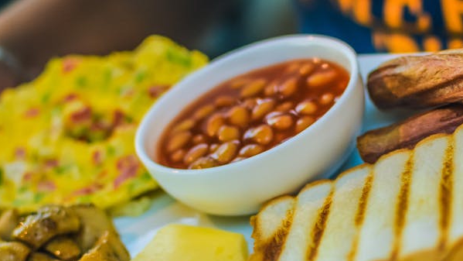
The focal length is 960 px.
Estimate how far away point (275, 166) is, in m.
0.305
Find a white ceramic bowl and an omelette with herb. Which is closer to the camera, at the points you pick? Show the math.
White ceramic bowl: pixel (272, 162), depth: about 30.3 cm
Omelette with herb: pixel (78, 128), depth: about 37.6 cm
Comparison: 30.3 < 37.6
Closer: white ceramic bowl
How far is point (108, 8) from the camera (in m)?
0.503
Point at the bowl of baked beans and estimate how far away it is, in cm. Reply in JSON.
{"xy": [254, 125], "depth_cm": 32.3}
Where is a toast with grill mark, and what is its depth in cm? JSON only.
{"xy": [415, 222], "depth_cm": 25.8}
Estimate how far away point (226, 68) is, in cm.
35.6
